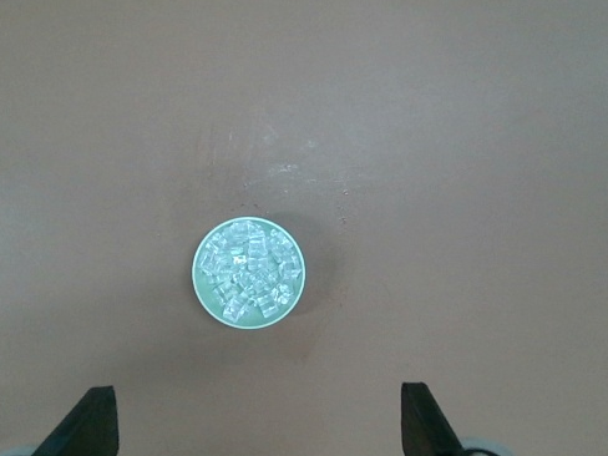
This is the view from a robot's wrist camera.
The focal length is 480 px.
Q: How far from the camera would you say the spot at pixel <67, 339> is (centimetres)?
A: 62.4
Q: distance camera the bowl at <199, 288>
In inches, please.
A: 22.6
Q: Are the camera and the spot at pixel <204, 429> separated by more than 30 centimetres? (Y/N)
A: Y
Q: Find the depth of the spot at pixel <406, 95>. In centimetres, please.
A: 61.6
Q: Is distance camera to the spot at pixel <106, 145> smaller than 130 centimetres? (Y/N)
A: Y
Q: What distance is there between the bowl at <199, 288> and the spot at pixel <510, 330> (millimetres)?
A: 406
